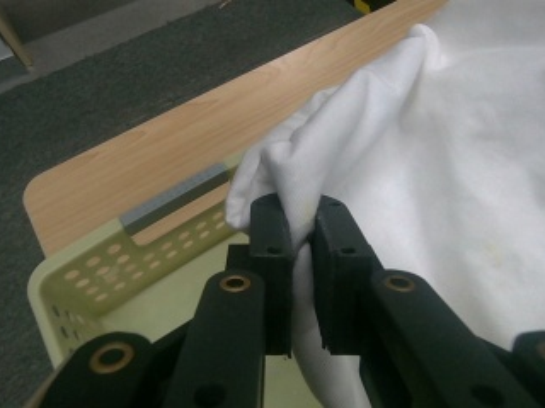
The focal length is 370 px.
Q1. Next: point (179, 373) or point (286, 153), which is closer to the camera?
A1. point (179, 373)

Q2. At what distance from the camera does point (281, 371) appear? No need to be exact.
A2. 0.27 m

Q3. Point (183, 272) is less than 0.2 m from camera, true? True or false?
A3. false

Q4. Tell me how far into the scene point (450, 391) sits, measured from the camera. No need to be exact.
A4. 0.05 m

Q5. Which sits closer to the camera, point (344, 330) or point (266, 106), in this frame?
A5. point (344, 330)

